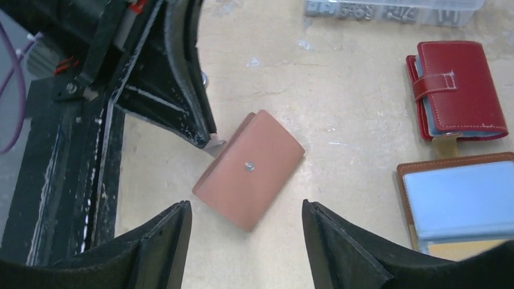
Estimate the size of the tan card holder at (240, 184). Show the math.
Physical span ≈ 10.5 cm
Edges: (219, 212), (283, 128)
Span in the image = √((283 - 219)² + (212 - 128)²) = 106 px
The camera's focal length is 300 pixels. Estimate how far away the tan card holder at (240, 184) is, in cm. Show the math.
Depth = focal length · physical span / span in the image = 300 · 10.5 / 106 = 29.7 cm
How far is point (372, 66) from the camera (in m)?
0.358
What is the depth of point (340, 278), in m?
0.097
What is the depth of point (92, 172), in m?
0.379
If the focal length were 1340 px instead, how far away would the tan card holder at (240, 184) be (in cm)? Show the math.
Depth = focal length · physical span / span in the image = 1340 · 10.5 / 106 = 132.7 cm
